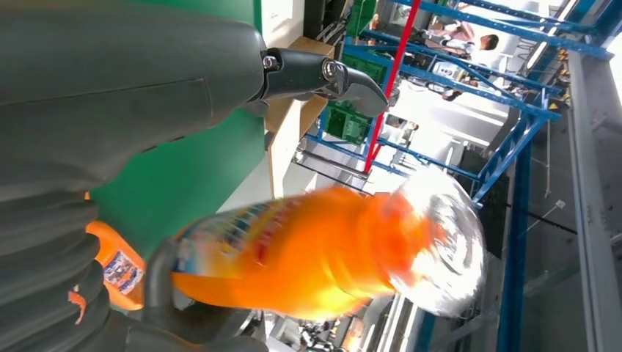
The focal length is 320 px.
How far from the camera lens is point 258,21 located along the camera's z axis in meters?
0.74

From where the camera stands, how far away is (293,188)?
5.861ft
